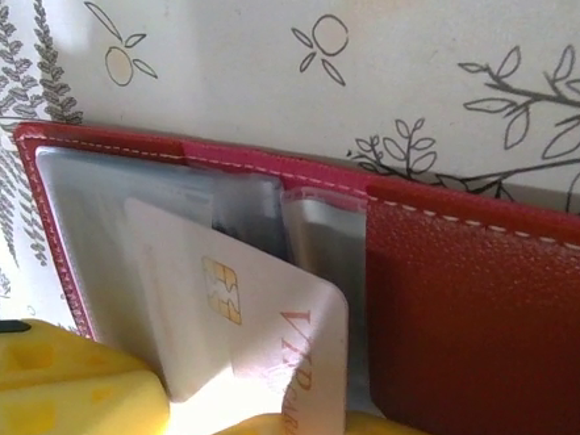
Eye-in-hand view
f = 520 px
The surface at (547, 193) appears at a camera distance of 6.3 cm.
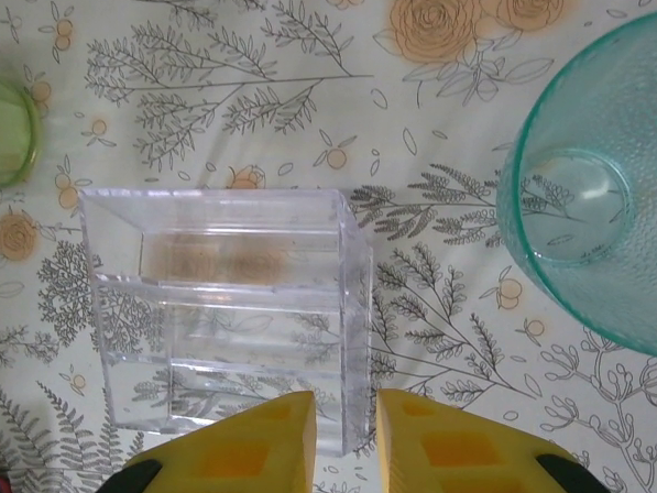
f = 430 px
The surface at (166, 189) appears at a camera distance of 22.8 cm.
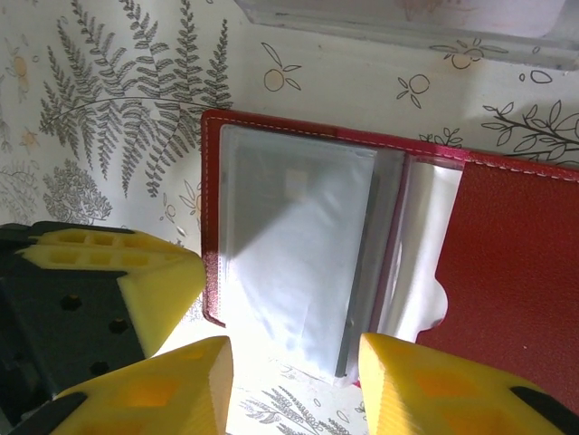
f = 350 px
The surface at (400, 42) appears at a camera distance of 10.6 cm.
